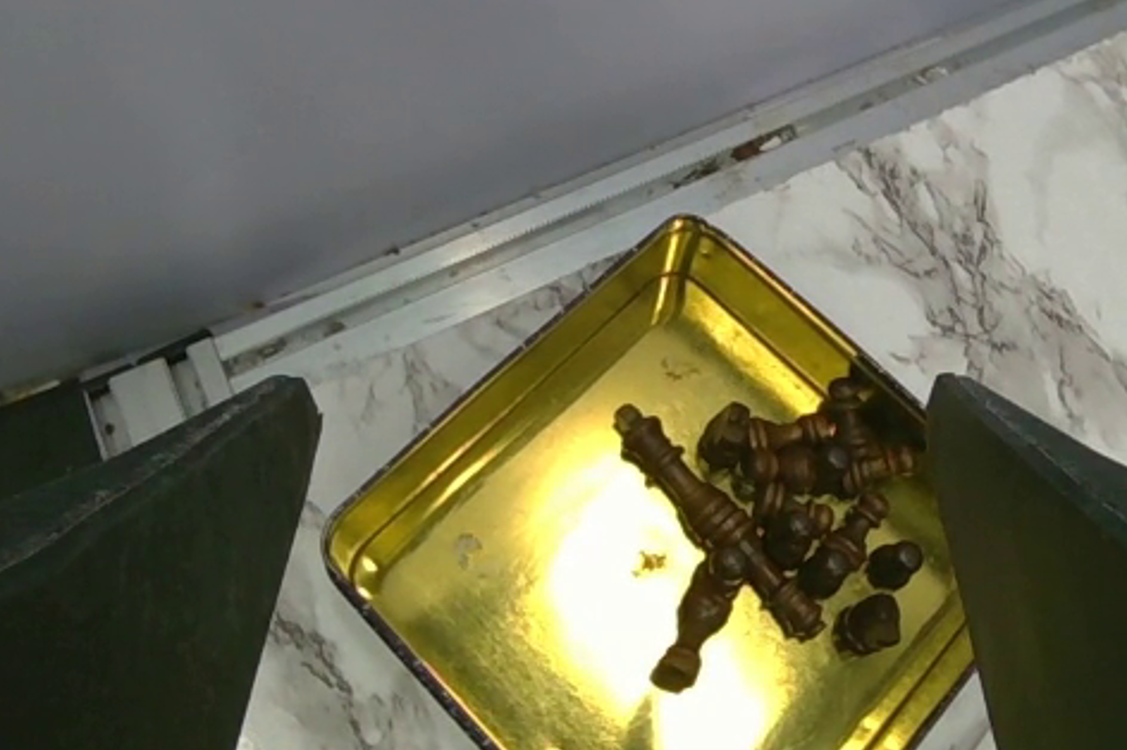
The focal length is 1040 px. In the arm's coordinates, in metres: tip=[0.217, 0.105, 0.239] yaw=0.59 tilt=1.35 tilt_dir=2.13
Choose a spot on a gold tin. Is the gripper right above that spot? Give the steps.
Gold tin: at (507, 550)
Going straight down, the gripper lands at: (563, 630)
Gap right in the image: about -0.021 m
Gap up in the image: about 0.026 m
Image right, in the arm's axes = (cos(yaw), sin(yaw)) = (cos(0.59), sin(0.59)) = (0.831, 0.556)
Image up, in the arm's axes = (-sin(yaw), cos(yaw)) = (-0.556, 0.831)
Move = gap right * image right + gap up * image up = -0.021 * (0.831, 0.556) + 0.026 * (-0.556, 0.831) = (-0.032, 0.010) m
Goal = tip + move = (0.217, 0.105) + (-0.032, 0.010) = (0.185, 0.115) m
Length of the move = sqrt((-0.032)^2 + 0.010^2) = 0.034 m
Lined up (within 0.02 m)? 0.034 >= 0.02, so no
